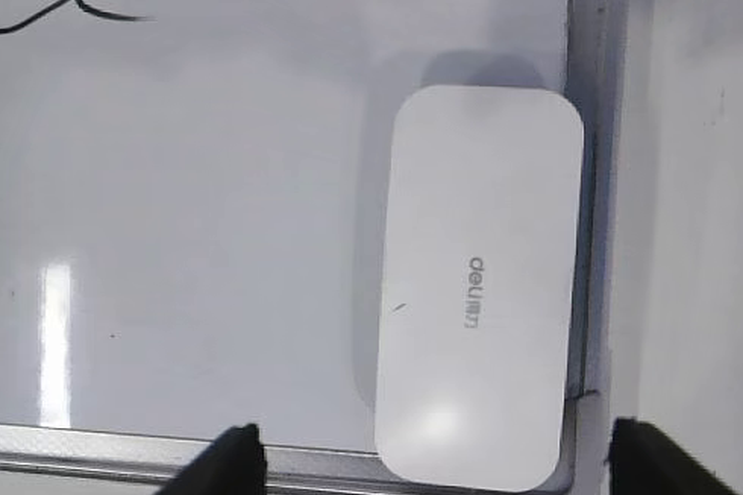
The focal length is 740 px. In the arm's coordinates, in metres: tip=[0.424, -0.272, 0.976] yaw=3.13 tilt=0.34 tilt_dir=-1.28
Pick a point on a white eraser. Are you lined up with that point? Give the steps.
White eraser: pixel (478, 287)
Spot straight below the gripper: (465, 351)
Gap right in the image: about 0.005 m
Gap up in the image: about 0.020 m
Image right, in the arm's axes = (cos(yaw), sin(yaw)) = (cos(3.13), sin(3.13)) = (-1.000, 0.012)
Image up, in the arm's axes = (-sin(yaw), cos(yaw)) = (-0.012, -1.000)
Move = gap right * image right + gap up * image up = 0.005 * (-1.000, 0.012) + 0.020 * (-0.012, -1.000) = (-0.005, -0.020) m
New position = tip + move = (0.424, -0.272) + (-0.005, -0.020) = (0.419, -0.292) m
Distance to move = sqrt((-0.005)^2 + (-0.020)^2) = 0.021 m
Lined up (within 0.02 m)? 0.021 >= 0.02, so no
